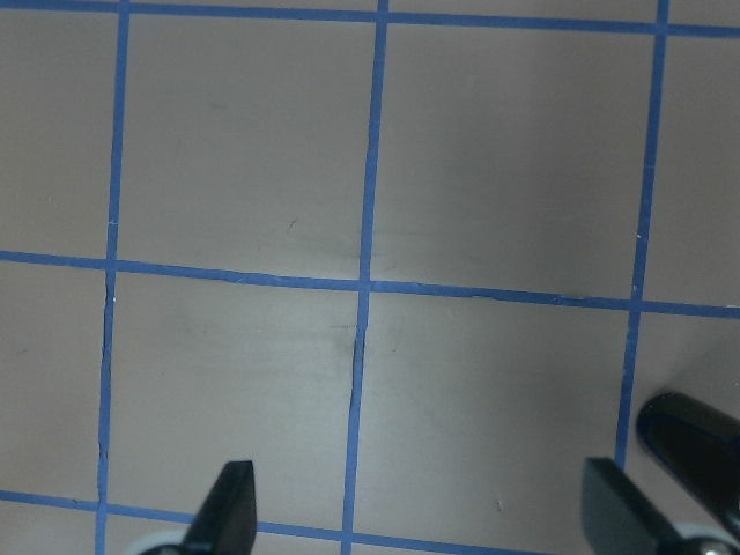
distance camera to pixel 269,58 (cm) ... 48.1
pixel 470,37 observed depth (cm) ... 46.7
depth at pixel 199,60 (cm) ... 48.6
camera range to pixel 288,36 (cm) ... 47.9
